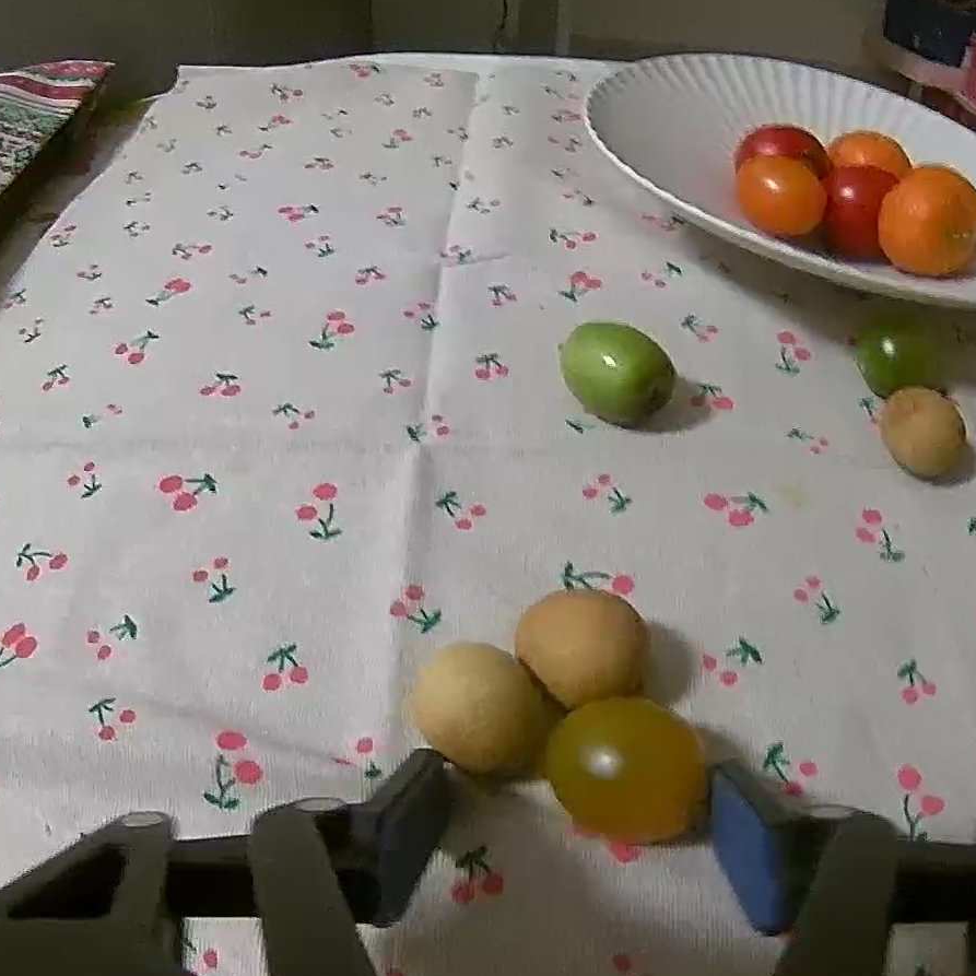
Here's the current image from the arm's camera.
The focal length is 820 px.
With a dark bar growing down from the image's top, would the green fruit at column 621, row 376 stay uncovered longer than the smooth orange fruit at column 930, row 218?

yes

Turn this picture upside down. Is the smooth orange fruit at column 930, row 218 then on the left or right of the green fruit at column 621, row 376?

left

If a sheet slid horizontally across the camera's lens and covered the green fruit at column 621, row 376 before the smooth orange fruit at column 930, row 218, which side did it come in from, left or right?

left

